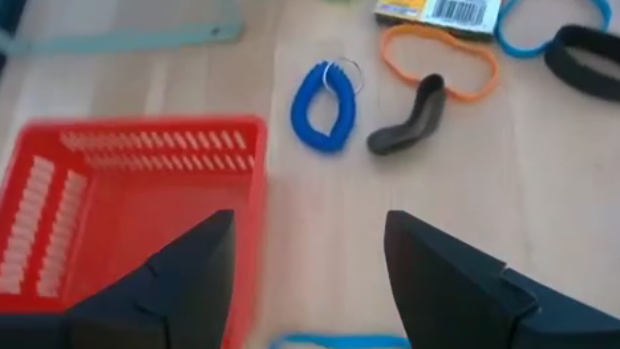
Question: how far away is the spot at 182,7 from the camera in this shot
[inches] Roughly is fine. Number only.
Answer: 13

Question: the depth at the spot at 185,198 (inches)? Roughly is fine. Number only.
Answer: 10

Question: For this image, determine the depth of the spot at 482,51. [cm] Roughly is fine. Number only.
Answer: 26

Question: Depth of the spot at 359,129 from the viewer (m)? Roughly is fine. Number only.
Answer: 0.26

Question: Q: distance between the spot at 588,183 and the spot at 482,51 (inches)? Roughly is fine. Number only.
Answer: 4

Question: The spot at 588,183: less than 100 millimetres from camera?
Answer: no

